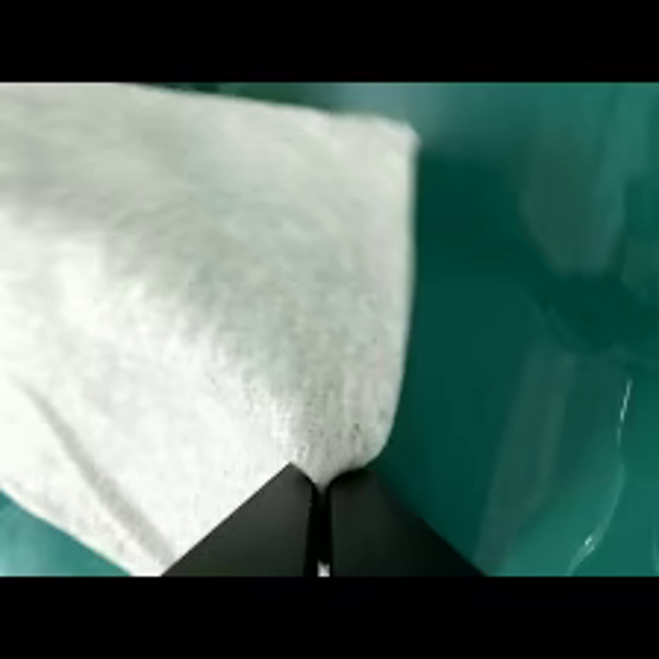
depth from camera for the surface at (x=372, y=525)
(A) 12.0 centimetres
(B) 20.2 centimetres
A
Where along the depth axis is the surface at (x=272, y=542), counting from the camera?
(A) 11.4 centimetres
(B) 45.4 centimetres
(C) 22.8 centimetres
A
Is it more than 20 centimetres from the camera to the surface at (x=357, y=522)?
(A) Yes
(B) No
B
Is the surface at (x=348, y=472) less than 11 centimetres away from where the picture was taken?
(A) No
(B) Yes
A
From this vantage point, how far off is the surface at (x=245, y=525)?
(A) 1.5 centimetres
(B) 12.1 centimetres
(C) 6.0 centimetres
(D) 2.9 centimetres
B
